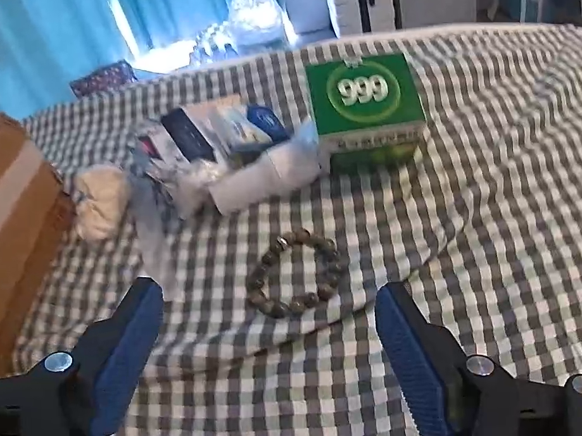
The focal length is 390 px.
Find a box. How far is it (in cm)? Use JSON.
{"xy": [366, 105], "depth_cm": 29.5}
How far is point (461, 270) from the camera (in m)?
0.26
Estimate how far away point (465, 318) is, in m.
0.24
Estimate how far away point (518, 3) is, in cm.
147.1
